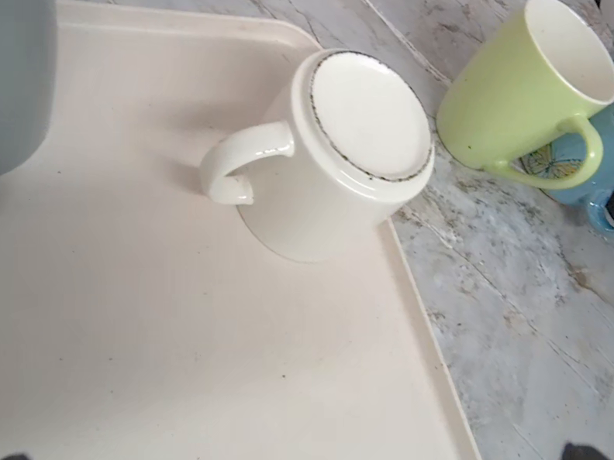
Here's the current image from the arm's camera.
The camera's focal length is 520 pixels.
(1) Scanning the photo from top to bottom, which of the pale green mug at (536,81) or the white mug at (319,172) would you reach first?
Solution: the pale green mug
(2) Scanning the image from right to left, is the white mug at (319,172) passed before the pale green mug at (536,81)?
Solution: no
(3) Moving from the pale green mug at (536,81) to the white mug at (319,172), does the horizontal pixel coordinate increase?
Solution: no
